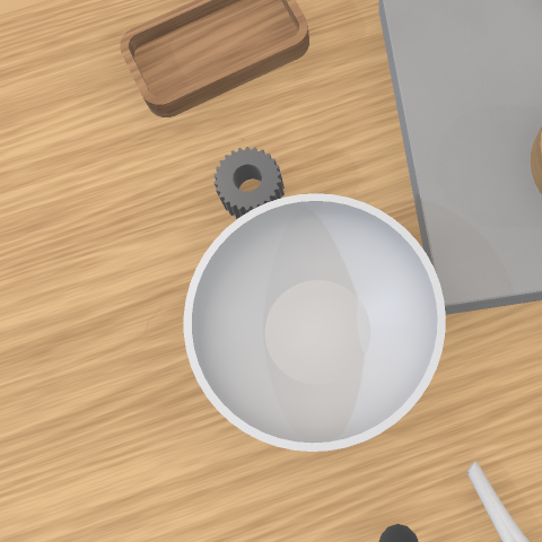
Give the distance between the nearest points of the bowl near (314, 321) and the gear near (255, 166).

0.9 cm

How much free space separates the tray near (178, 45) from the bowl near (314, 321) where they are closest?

6.3 cm

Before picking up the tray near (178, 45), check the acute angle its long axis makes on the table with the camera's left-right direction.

25°

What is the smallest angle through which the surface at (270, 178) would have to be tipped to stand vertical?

89°

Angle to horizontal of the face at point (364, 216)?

78°

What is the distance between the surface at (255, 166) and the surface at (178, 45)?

6.8 cm

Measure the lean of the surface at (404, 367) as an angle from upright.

43°

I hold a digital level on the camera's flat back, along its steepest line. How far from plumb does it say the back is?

74°

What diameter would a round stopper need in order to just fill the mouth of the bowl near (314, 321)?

8.2 cm

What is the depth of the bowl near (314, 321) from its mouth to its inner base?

2.7 cm

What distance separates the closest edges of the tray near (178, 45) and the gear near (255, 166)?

3.1 cm

